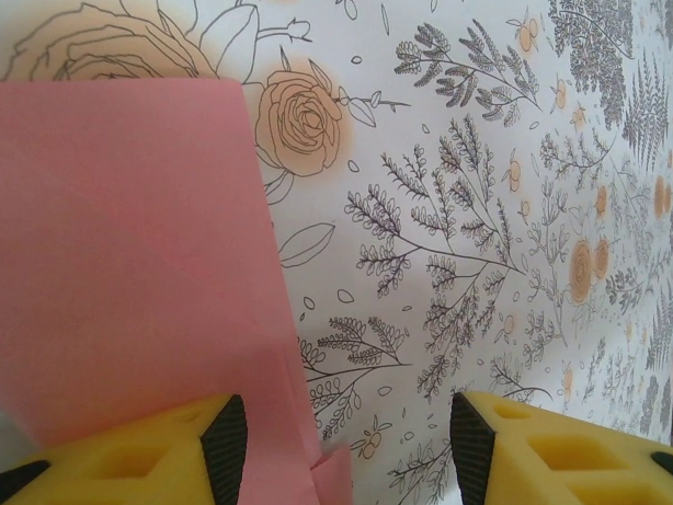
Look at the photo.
between pixel 487,278 and pixel 301,375 which is further from camera
A. pixel 301,375
B. pixel 487,278
B
Distance of pixel 260,199 from the lens?
A. 21.6 centimeters
B. 9.8 centimeters
B
Of the two, pixel 385,55 and pixel 552,264, which one is farther back?
A. pixel 552,264
B. pixel 385,55
A
From this vantage point, how far off is pixel 498,472?
A. 6.7 centimeters
B. 11.0 centimeters
A
